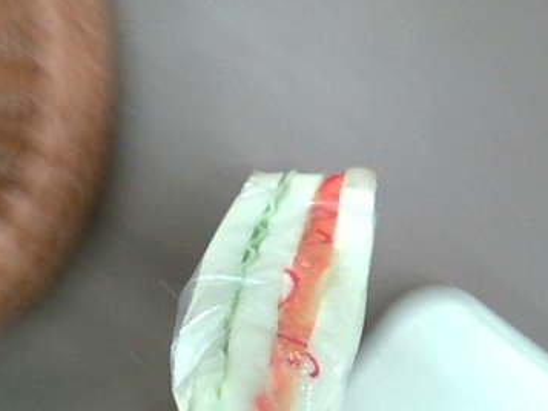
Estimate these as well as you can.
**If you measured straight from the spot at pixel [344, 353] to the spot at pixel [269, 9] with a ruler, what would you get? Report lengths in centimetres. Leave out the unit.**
20.1

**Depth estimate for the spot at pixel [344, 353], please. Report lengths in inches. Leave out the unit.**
5.7

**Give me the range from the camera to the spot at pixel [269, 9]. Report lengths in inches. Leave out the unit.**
11.7

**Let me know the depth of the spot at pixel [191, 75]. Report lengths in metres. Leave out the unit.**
0.299

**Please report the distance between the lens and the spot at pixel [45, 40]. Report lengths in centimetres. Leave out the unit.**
25.8

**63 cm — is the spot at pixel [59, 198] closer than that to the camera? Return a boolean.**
true

